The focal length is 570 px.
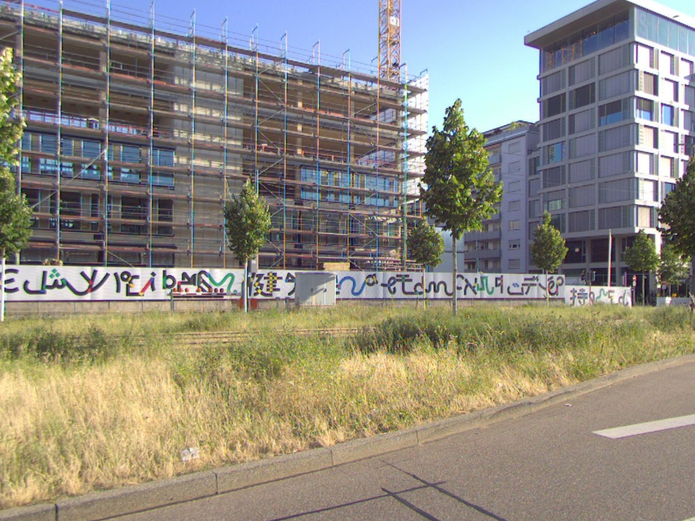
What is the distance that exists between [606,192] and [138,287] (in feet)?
187

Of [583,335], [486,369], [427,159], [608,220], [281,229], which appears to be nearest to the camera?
[486,369]

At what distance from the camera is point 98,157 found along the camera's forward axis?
4054cm

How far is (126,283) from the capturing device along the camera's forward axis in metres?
36.3

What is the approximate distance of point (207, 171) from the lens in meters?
45.5

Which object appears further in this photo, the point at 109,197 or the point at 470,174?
the point at 109,197

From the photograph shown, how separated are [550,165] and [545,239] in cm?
4452

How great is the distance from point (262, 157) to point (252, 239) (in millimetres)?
24596

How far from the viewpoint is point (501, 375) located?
25.2 ft

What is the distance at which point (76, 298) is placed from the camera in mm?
34908

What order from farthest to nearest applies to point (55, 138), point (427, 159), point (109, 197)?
point (109, 197), point (55, 138), point (427, 159)

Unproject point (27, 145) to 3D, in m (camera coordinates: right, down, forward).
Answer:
(-22.36, -7.73, 39.67)

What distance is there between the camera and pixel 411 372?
8.02 m

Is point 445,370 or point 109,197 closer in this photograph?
point 445,370

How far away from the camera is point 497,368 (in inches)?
339

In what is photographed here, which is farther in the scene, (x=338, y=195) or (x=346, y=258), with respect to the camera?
(x=338, y=195)

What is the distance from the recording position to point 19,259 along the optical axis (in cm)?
3340

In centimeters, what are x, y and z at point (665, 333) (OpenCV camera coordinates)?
(779, 172, 1393)

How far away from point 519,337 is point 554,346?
2.13ft

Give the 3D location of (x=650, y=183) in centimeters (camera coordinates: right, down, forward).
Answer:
(3661, -896, 6914)

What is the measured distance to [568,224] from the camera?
74.4 meters

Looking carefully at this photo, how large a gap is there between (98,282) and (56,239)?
6.19 m

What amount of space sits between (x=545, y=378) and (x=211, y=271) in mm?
33467
